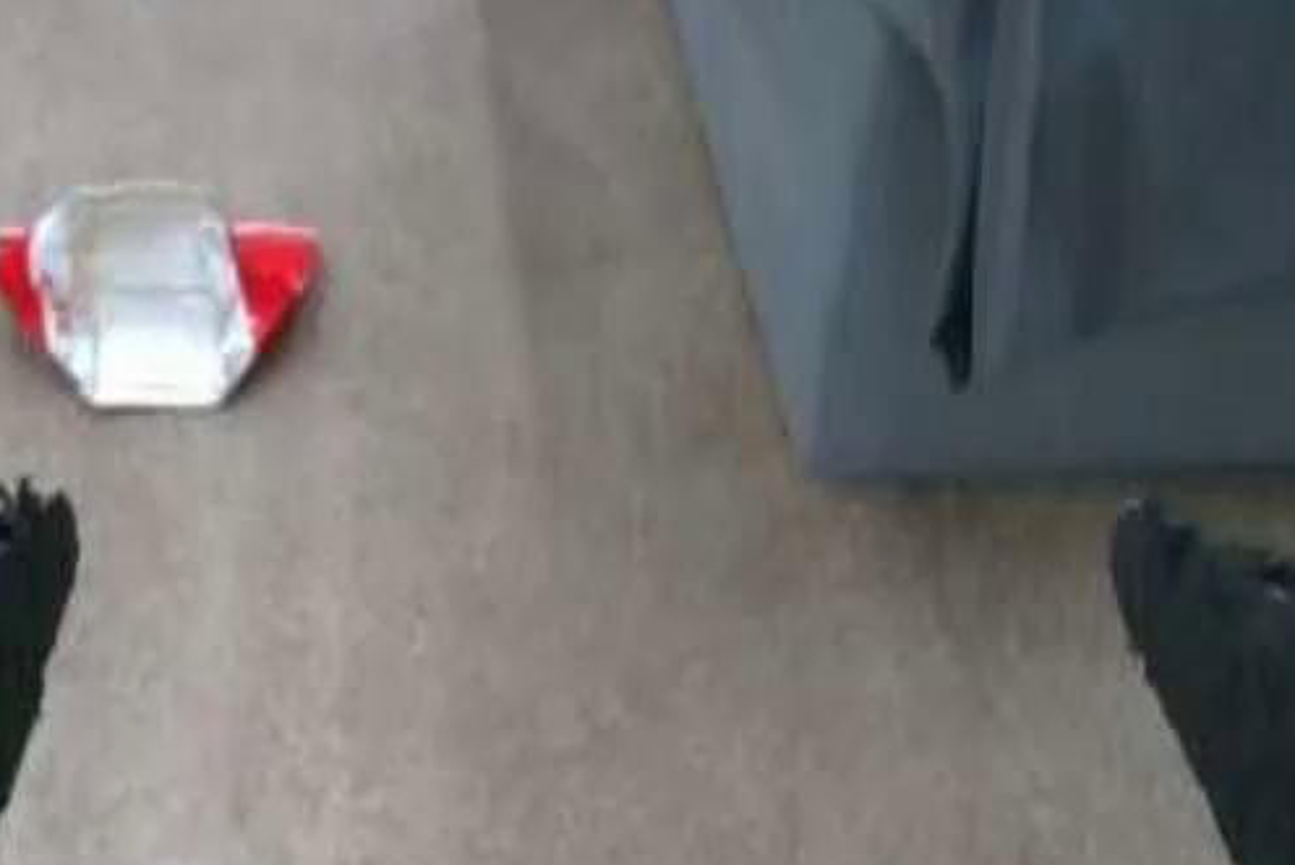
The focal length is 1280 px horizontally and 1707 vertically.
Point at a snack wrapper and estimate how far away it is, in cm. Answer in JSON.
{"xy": [155, 296], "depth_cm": 59.0}
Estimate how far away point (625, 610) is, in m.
0.533
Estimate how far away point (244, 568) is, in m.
0.546
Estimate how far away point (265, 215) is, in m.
0.686
